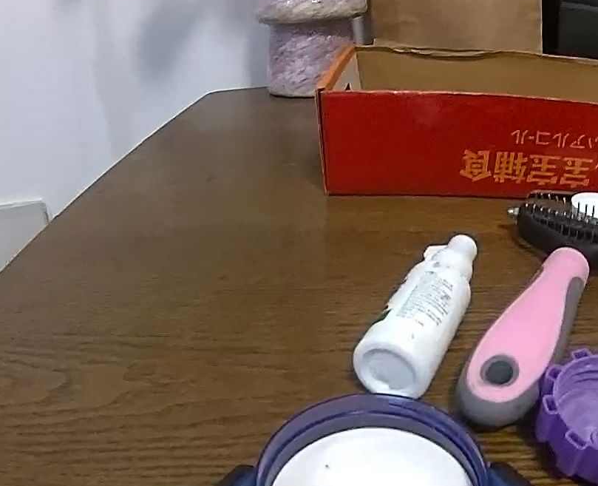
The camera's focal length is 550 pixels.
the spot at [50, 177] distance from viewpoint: 87.6 centimeters.
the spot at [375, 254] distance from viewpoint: 28.5 centimeters.
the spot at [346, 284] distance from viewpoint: 26.2 centimeters.
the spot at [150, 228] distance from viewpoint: 34.4 centimeters.
